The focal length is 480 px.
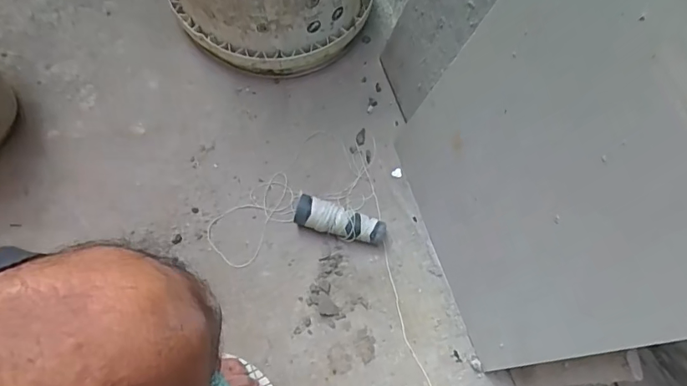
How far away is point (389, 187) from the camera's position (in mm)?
679

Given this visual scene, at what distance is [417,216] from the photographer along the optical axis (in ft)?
2.164

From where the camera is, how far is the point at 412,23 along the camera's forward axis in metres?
0.631

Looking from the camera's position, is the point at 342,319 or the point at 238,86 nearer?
the point at 342,319

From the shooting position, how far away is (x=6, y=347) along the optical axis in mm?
150

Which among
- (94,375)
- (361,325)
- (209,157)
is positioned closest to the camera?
(94,375)

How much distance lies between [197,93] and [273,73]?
0.381 ft

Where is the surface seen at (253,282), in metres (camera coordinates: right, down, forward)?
(-0.118, 0.118, 0.629)

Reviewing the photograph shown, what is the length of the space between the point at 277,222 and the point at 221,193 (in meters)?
0.093

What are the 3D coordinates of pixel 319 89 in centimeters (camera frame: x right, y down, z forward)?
(-3.6, -15.7, 73.3)

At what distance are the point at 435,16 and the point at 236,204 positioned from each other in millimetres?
358

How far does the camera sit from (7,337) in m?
0.151

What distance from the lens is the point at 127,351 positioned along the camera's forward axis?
0.530 ft

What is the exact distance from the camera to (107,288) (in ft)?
0.560

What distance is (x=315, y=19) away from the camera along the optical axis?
646mm

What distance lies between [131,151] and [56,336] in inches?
23.08

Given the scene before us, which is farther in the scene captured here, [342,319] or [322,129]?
[322,129]

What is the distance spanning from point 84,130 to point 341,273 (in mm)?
421

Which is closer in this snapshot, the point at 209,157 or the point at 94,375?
the point at 94,375

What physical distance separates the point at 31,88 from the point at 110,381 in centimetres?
69.3

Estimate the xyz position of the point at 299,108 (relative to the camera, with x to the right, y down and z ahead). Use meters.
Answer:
(-0.066, -0.127, 0.720)

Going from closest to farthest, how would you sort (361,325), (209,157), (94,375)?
(94,375), (361,325), (209,157)

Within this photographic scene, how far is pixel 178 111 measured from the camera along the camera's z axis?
0.707 meters
